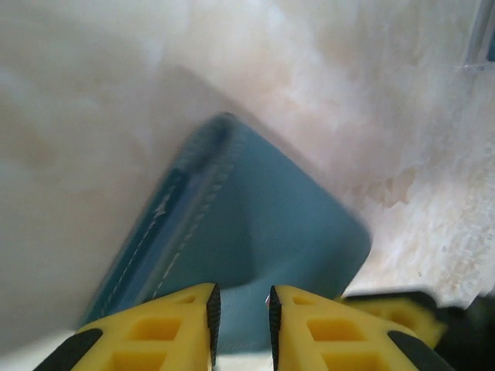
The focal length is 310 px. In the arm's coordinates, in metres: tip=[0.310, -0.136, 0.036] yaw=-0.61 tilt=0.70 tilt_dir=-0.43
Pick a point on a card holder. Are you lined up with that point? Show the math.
Card holder: at (271, 224)
Going straight down, the gripper lands at: (236, 292)
Offset right in the image ≈ 0.015 m
Offset up in the image ≈ 0.019 m
Image right, in the arm's axes = (cos(yaw), sin(yaw)) = (cos(-0.61), sin(-0.61)) = (0.820, -0.573)
Image up, in the arm's axes = (-sin(yaw), cos(yaw)) = (0.573, 0.820)
Move = offset right * image right + offset up * image up = 0.015 * (0.820, -0.573) + 0.019 * (0.573, 0.820) = (0.023, 0.007) m
Target = tip + move = (0.310, -0.136) + (0.023, 0.007) = (0.333, -0.129) m
Distance to move = sqrt(0.023^2 + 0.007^2) = 0.024 m
Lined up (within 0.02 m)? 0.024 >= 0.02, so no
